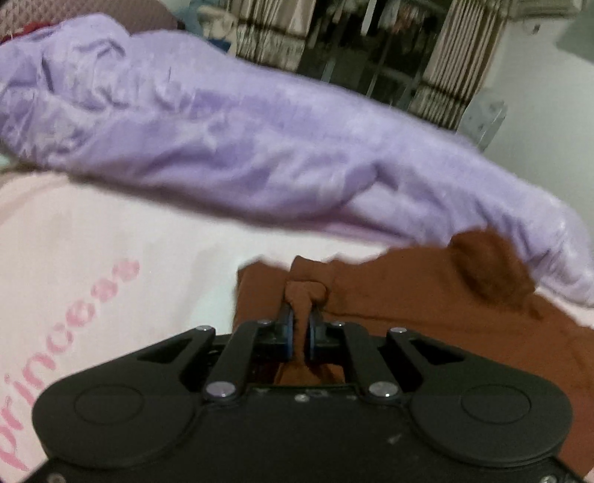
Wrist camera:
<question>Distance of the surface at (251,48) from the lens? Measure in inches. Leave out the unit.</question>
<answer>65</answer>
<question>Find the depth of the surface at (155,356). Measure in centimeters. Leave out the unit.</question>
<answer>7</answer>
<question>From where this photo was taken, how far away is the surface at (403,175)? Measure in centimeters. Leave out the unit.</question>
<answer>36</answer>
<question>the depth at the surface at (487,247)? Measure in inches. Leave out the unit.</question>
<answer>11</answer>
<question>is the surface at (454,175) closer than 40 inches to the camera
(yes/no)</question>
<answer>yes</answer>
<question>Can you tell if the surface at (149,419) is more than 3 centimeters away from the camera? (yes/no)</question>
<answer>yes</answer>
